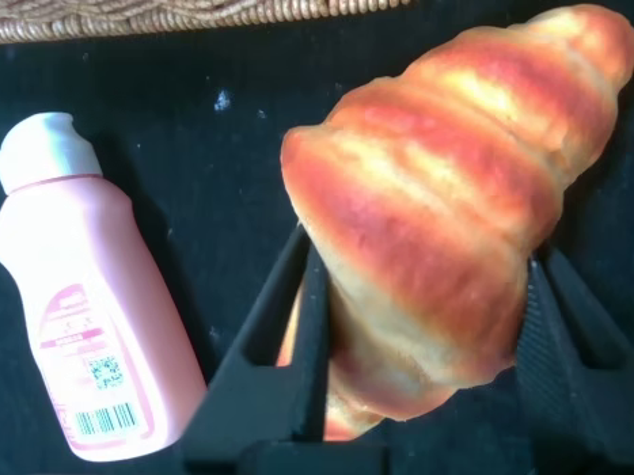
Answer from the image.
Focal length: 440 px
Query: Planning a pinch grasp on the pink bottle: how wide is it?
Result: 45mm
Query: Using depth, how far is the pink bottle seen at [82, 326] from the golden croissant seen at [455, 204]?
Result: 123mm
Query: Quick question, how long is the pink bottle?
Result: 113mm
